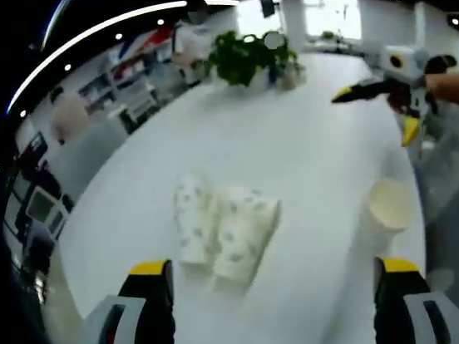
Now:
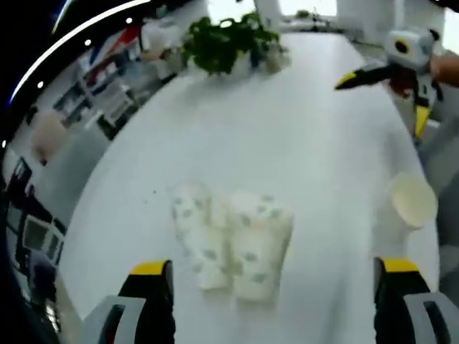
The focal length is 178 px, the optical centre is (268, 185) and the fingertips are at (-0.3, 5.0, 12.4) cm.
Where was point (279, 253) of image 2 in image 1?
[260, 240]
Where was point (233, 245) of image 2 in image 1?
[219, 228]
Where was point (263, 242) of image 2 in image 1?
[245, 227]
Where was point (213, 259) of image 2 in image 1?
[199, 237]
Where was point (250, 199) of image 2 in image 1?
[242, 192]
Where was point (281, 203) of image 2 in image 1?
[267, 198]
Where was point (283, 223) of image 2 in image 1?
[266, 215]
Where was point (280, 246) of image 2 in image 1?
[262, 235]
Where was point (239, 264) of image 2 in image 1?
[220, 243]
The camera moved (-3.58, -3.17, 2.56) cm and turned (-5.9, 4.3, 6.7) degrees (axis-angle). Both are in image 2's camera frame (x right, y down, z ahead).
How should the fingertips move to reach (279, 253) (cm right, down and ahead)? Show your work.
Same point in image 1: (260, 240)
Lens distortion: small
With the camera's turn undone = (260, 240) rotated by (5.9, -4.3, -6.7) degrees = (252, 222)
Shift in y = 222 - 253 = -31 px
Pixels from centre = 222 - 185 = 37 px
Depth = (focal length · move down - pixels from centre · move ahead) / shift = (178 · (-3.17) - 37 · 2.56) / (-31) = (-564.26 - 94.72) / (-31) = -658.98 / (-31) = 21.3 cm
Right of the camera ≈ 1.4 cm
Down from the camera ≈ 8.5 cm
From the fingertips = (right, down, depth) - fingertips = (1.4, 8.5, 21.3) - (-0.3, 5.0, 12.4) = (1.7, 3.5, 8.9) cm
Between the fingers? no
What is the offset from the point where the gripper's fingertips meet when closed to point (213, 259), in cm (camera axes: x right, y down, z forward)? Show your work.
Same point in image 1: (199, 237)
Lens distortion: large, but it has little effect on this depth
With the camera's turn undone = (199, 237) rotated by (5.9, -4.3, -6.7) degrees = (191, 227)
Shift in y = 227 - 259 = -32 px
Pixels from centre = 227 - 185 = 42 px
Depth = (focal length · move down - pixels from centre · move ahead) / shift = (178 · (-3.17) - 42 · 2.56) / (-32) = (-564.26 - 107.52) / (-32) = -671.78 / (-32) = 21.0 cm
Right of the camera ≈ -7.3 cm
Down from the camera ≈ 9.7 cm
From the fingertips = (right, down, depth) - fingertips = (-7.3, 9.7, 21.0) - (-0.3, 5.0, 12.4) = (-7.0, 4.7, 8.6) cm
Between the fingers? no
